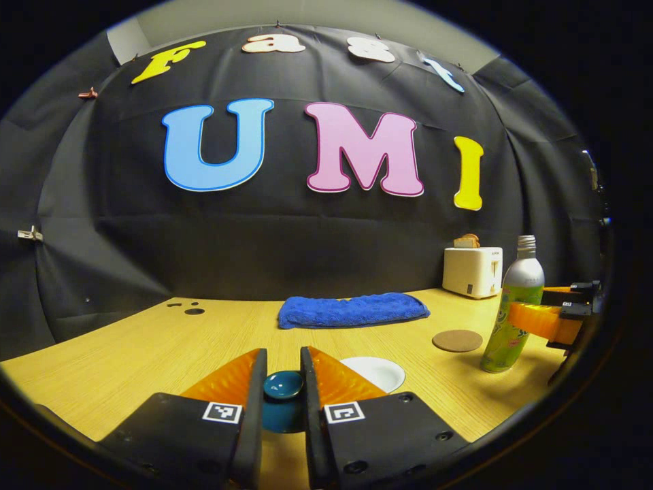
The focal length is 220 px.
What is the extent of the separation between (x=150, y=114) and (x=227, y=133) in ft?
0.999

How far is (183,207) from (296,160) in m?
0.340

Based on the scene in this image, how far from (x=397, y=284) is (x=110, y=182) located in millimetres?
1004

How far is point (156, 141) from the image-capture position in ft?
1.370

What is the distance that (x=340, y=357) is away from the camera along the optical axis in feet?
0.972

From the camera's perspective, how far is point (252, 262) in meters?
0.571

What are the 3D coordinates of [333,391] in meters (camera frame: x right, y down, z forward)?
(0.008, 0.078, 0.082)

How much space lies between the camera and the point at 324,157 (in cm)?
54.8

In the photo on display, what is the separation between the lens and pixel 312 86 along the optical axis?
0.516 meters

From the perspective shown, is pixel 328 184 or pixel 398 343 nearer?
pixel 398 343

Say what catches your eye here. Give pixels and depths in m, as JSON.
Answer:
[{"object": "light wooden table", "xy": [135, 347], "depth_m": 0.216}, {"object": "black cloth wall", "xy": [257, 252], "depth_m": 0.568}]

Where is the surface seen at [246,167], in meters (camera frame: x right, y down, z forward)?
(-0.198, -0.233, 0.503)

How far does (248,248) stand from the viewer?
0.560m

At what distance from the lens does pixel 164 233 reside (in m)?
0.487

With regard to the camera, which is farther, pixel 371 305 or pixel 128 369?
pixel 371 305

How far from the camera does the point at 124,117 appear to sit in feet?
1.171

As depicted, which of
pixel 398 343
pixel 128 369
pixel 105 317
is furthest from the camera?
pixel 105 317

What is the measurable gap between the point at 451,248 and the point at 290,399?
0.765 m
